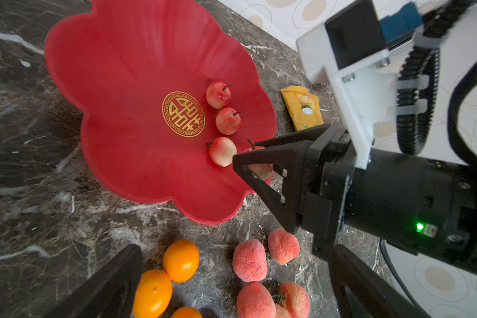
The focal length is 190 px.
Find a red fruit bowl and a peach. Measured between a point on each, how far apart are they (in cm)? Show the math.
Red fruit bowl: pixel (137, 56), depth ≈ 21.8 cm
Peach: pixel (249, 264), depth ≈ 21.3 cm
Gap in the image plane ≈ 25.2 cm
Depth gap = 21.8 - 21.3 = 0.5 cm
Distance = sqrt(gap in the image plane^2 + depth gap^2) = sqrt(25.2^2 + 0.5^2) = 25.2 cm
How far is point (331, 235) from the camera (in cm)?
11.6
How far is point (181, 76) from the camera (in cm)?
26.4
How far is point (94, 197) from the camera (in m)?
0.169
